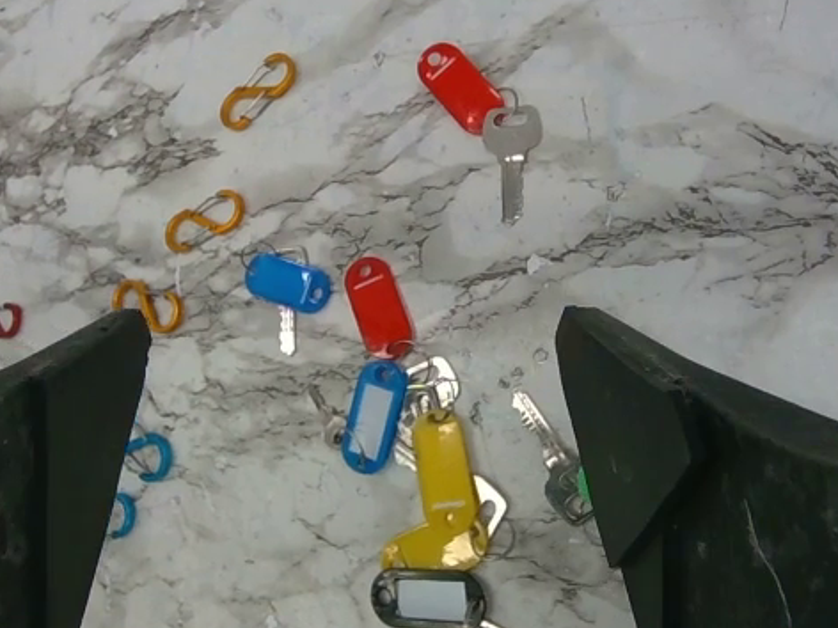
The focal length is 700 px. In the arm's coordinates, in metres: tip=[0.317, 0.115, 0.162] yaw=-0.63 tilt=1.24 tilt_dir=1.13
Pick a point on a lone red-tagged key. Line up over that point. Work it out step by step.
Lone red-tagged key: pixel (464, 89)
Going straight down, the gripper lands at: (540, 384)
Error right in the image ≈ -0.020 m
Error up in the image ≈ 0.130 m
Image right, in the arm's axes = (cos(yaw), sin(yaw)) = (cos(-0.63), sin(-0.63)) = (0.808, -0.589)
Image up, in the arm's axes = (-sin(yaw), cos(yaw)) = (0.589, 0.808)
Move = error right × image right + error up × image up = -0.020 × (0.808, -0.589) + 0.130 × (0.589, 0.808) = (0.060, 0.117) m
New position = tip + move = (0.317, 0.115) + (0.060, 0.117) = (0.377, 0.232) m
Length of the move = √(0.060² + 0.117²) = 0.131 m
Lined up before moving (within 0.02 m)? 0.131 ≥ 0.02, so no
